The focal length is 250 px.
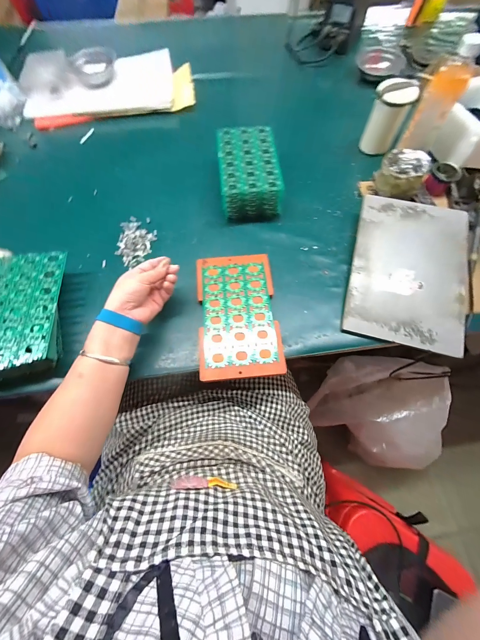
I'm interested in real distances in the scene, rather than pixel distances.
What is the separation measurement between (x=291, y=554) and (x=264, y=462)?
0.183 metres

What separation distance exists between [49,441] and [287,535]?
0.971 ft

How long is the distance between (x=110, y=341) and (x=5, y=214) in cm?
49.5

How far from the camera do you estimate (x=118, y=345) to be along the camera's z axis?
1.222ft

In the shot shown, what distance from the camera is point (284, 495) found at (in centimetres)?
30.7

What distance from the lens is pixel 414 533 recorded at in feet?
1.913

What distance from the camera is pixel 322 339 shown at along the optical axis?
45.5 centimetres

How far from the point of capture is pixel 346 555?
0.826ft

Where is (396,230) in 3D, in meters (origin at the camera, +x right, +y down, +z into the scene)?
(0.313, -0.179, 0.507)

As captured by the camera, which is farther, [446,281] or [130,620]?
[446,281]

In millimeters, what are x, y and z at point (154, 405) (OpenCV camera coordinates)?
(-167, 167, 498)

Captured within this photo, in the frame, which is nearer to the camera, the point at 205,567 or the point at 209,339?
the point at 205,567

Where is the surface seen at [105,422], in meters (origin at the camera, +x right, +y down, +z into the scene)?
(-0.193, 0.147, 0.365)

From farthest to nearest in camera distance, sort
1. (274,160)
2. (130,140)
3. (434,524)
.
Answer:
(434,524), (130,140), (274,160)

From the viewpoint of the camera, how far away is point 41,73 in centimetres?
72.0

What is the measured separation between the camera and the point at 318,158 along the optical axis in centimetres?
67.6

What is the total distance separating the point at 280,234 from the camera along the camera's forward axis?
55.5cm

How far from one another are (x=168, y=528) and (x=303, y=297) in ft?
1.271

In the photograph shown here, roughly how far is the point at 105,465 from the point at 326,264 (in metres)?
0.574

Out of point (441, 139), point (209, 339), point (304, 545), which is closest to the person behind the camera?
point (304, 545)

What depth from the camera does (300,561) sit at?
21.1 cm

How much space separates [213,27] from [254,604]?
1.508 meters
